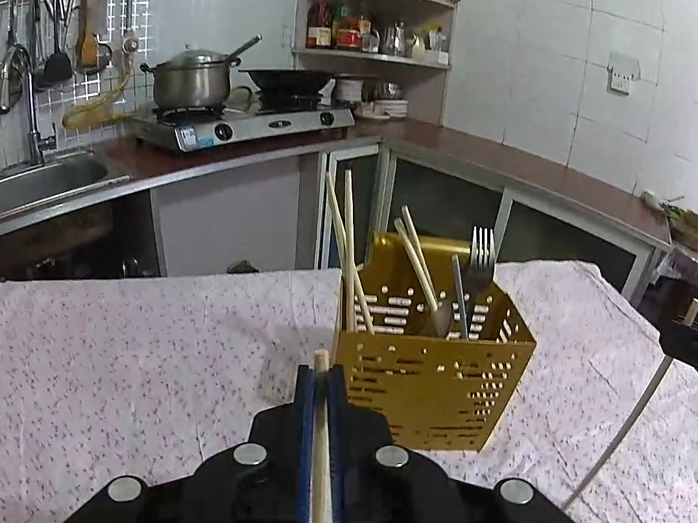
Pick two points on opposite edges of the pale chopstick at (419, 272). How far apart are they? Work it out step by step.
Actual size ≈ 7.9 cm
Edge pixels: (398, 218), (434, 309)
Apparent size = √((434 - 398)² + (309 - 218)²) = 98 px
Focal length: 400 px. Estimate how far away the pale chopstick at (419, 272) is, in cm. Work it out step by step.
Depth = focal length × actual size / apparent size = 400 × 7.9 / 98 = 32.2 cm
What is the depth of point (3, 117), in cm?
90.8
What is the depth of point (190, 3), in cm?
121.3
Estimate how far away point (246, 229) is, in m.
1.272
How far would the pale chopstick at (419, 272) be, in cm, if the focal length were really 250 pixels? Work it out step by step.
Depth = focal length × actual size / apparent size = 250 × 7.9 / 98 = 20.2 cm
